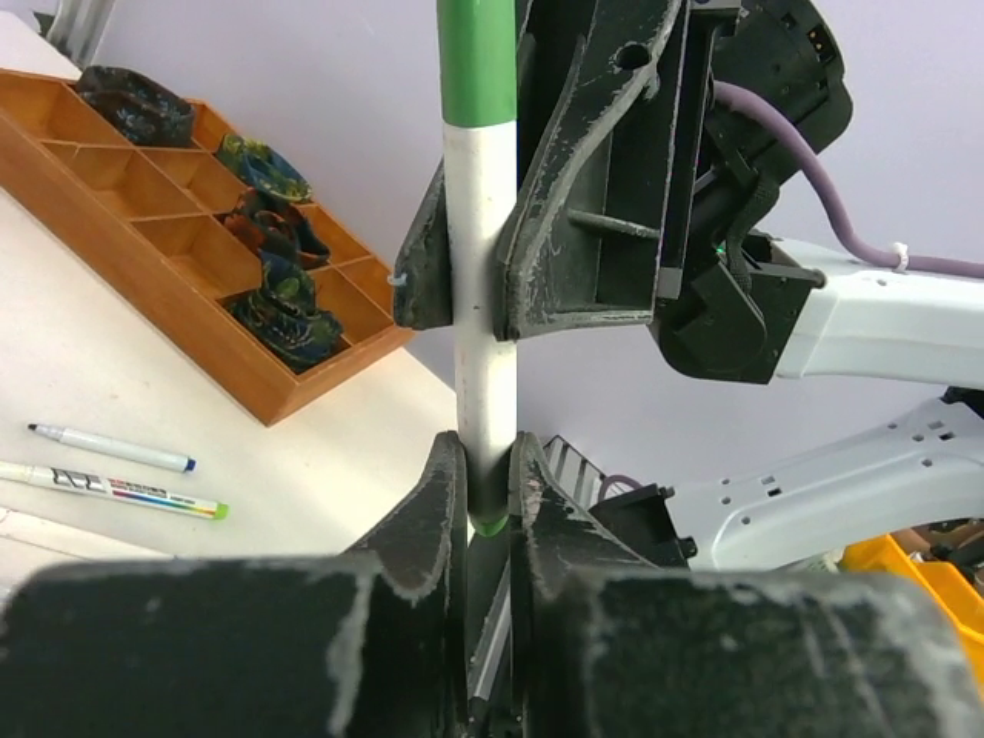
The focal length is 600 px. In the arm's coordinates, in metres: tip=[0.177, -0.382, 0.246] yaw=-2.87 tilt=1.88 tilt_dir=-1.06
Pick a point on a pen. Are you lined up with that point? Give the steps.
Pen: pixel (69, 437)
Spot straight below the gripper: below the image
Gap right in the image ~ -0.129 m
Gap up in the image ~ 0.151 m
Image right, in the arm's axes = (cos(yaw), sin(yaw)) = (cos(-2.87), sin(-2.87)) = (-0.963, -0.268)
Image up, in the arm's axes = (-sin(yaw), cos(yaw)) = (0.268, -0.963)
Move = gap right * image right + gap up * image up = -0.129 * (-0.963, -0.268) + 0.151 * (0.268, -0.963) = (0.165, -0.111) m
Goal = tip + move = (0.177, -0.382) + (0.165, -0.111) = (0.342, -0.493) m
Length of the move = sqrt(0.165**2 + (-0.111)**2) = 0.199 m
Lined up (within 0.02 m)? 0.199 >= 0.02, so no
